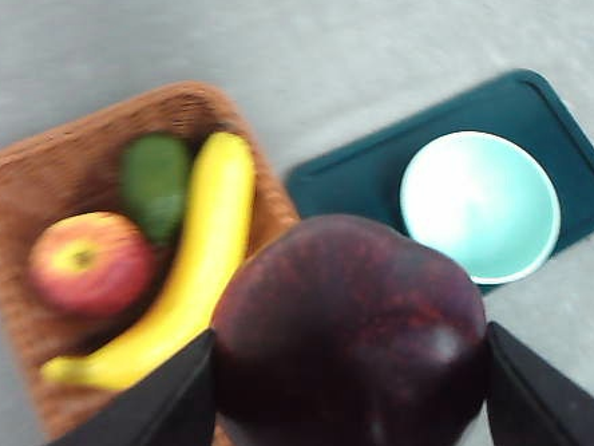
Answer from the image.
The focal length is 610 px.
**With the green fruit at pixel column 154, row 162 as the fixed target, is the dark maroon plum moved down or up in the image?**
Up

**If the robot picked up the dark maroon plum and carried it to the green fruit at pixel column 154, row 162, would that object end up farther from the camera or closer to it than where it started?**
Farther

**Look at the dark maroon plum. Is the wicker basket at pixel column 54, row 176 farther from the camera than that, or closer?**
Farther

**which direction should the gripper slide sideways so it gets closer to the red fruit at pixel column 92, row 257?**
Left

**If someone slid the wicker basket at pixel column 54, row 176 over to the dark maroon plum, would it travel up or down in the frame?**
Down

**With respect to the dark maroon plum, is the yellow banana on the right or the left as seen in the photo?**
Left

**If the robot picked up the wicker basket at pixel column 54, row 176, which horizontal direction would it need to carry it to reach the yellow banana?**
Right

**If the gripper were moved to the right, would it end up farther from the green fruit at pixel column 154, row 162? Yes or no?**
Yes

